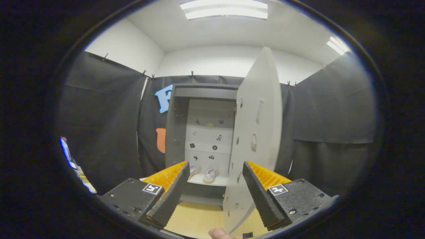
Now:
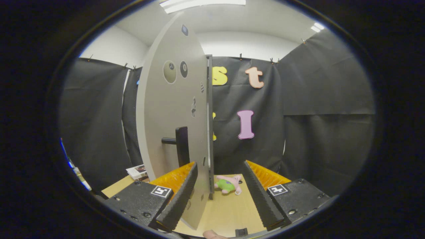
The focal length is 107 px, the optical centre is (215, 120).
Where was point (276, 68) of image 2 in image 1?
[292, 92]
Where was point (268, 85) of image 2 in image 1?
[283, 109]
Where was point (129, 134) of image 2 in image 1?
[143, 144]
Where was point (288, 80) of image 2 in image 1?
[302, 106]
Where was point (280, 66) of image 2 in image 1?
[296, 91]
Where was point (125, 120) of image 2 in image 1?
[139, 129]
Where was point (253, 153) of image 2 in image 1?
hidden
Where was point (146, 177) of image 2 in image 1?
hidden
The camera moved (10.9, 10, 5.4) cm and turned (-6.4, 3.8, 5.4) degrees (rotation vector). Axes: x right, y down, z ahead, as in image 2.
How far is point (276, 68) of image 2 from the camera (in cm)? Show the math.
Match in image 1: (292, 92)
Lens distortion: too large to triangulate
Depth by eye ~ 89.6 cm
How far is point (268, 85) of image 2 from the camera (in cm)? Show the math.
Match in image 1: (283, 109)
Lens distortion: too large to triangulate
Depth by eye ~ 90.5 cm
